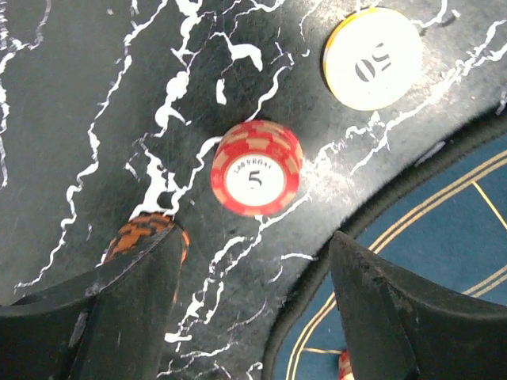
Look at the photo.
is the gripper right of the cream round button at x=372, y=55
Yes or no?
no
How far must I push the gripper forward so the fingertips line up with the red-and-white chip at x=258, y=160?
about 2.1 centimeters
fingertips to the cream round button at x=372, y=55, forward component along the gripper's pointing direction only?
about 5.1 centimeters
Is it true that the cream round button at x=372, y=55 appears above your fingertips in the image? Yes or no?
yes
